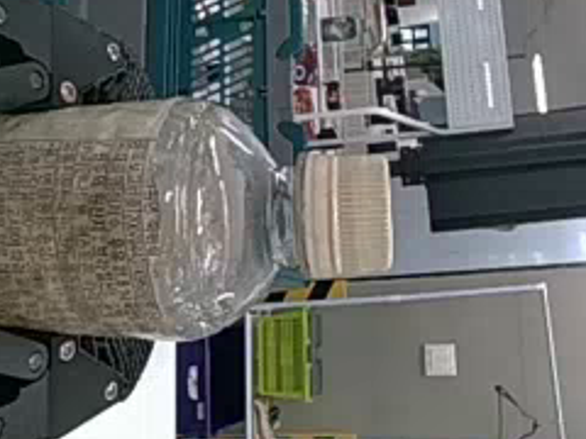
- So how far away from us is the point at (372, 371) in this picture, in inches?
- I'd say 86.1 in.
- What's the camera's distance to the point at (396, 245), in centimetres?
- Estimated at 227.2 cm.
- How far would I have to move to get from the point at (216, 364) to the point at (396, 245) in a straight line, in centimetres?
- About 89.3 cm apart.
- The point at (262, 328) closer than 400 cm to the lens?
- yep
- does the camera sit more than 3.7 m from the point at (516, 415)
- nope
